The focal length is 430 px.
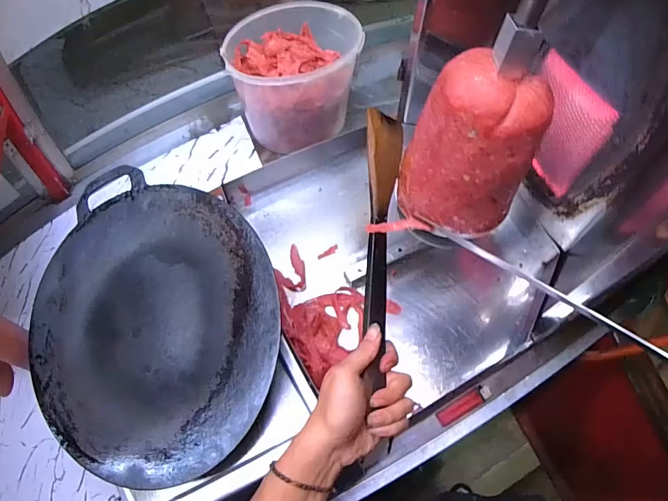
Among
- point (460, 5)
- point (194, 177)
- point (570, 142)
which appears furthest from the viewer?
point (194, 177)

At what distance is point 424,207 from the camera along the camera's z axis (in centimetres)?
43.3

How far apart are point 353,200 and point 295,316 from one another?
0.620ft

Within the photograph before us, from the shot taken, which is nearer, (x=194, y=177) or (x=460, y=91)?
(x=460, y=91)

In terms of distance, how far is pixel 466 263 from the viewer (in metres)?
0.574

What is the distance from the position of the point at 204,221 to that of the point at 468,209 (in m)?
0.297

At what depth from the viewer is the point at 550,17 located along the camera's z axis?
0.372m

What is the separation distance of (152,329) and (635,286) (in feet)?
2.147

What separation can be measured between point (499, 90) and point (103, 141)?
766mm

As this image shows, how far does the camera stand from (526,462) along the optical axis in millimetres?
1279

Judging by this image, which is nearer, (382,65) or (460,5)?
(460,5)

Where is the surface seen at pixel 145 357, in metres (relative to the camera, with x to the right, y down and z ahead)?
(-0.217, 0.112, 0.436)

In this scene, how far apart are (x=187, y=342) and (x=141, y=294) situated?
87 mm

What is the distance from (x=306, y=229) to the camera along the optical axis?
0.613 m

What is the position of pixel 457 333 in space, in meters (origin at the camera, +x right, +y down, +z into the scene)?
(0.160, 0.109, 0.538)

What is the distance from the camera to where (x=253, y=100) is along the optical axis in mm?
623

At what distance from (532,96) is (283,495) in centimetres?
40.5

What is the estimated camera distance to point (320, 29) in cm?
66.4

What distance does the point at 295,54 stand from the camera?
0.611 meters

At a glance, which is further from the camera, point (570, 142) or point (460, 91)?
point (570, 142)

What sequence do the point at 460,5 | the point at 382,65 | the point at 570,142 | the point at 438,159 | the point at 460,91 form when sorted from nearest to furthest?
the point at 460,91 < the point at 438,159 < the point at 570,142 < the point at 460,5 < the point at 382,65

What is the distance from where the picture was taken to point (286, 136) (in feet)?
2.240

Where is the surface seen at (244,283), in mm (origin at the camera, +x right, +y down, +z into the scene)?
(-97, 34, 454)
